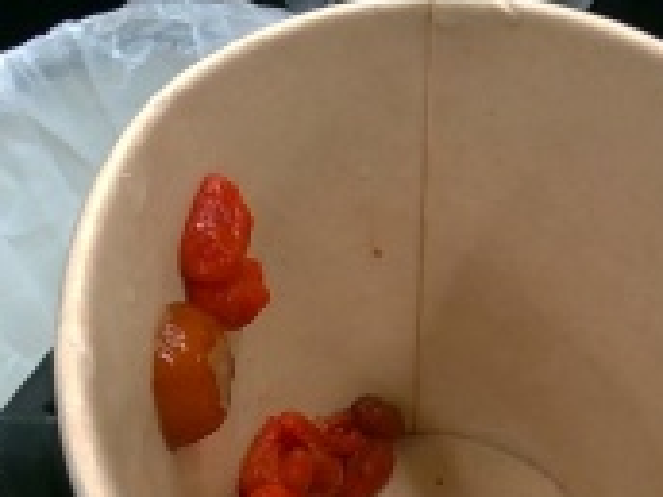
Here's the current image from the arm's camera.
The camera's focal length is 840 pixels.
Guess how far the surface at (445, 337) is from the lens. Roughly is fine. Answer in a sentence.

The camera is 155 mm from the surface at (445, 337).

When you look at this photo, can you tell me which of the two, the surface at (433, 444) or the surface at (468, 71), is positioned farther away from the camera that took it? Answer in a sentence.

The surface at (433, 444) is farther.

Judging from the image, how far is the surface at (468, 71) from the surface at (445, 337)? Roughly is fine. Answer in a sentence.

It's about 62 mm.

